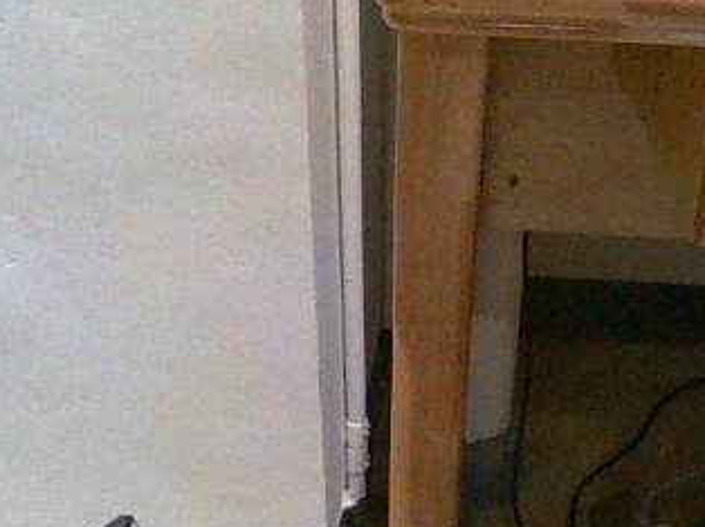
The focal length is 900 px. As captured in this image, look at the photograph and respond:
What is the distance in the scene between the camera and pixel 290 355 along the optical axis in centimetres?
80.8

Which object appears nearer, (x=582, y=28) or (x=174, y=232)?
(x=582, y=28)

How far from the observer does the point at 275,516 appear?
886 millimetres

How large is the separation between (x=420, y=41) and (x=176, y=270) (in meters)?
0.455

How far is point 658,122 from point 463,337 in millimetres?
140

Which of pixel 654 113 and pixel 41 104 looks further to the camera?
pixel 41 104

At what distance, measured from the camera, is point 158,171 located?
2.442ft

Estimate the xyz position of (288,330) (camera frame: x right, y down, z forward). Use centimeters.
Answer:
(-5.6, 6.1, 79.8)

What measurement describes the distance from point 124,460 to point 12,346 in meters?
0.151

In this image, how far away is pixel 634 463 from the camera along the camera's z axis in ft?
3.980

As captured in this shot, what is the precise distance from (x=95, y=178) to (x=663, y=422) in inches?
36.29

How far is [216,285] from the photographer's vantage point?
2.573ft

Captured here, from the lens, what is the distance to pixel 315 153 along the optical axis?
2.406 feet

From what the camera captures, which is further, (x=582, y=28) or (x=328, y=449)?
(x=328, y=449)

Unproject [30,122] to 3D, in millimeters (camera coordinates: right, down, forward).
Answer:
(-250, -108, 736)

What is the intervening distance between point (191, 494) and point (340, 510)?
0.493 ft

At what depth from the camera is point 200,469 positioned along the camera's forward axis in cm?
87.0

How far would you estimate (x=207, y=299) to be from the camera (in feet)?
2.593

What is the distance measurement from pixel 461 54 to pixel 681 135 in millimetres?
114

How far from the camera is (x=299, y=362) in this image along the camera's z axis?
810 millimetres

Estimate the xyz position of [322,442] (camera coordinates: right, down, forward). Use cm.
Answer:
(-2.8, 17.1, 84.4)
